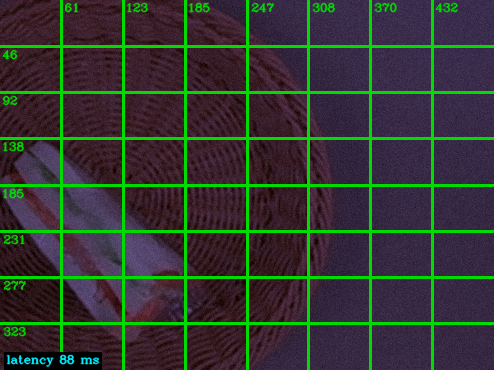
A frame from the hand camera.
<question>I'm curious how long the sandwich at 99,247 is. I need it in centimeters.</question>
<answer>That's around 15.4 cm.</answer>
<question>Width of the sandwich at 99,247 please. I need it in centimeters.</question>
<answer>It measures about 5.9 cm.</answer>
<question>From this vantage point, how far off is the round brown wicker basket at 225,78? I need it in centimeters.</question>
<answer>55.4 cm, roughly.</answer>
